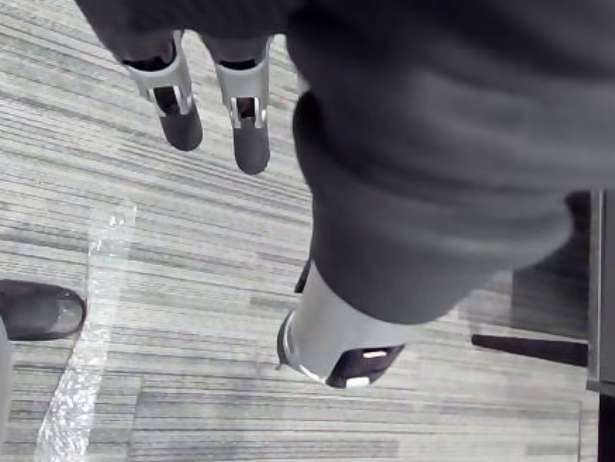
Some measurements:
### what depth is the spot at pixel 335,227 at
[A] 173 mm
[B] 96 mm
B

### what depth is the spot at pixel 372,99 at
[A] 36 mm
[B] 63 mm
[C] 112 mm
B

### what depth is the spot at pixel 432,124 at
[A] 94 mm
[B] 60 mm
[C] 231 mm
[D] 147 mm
B

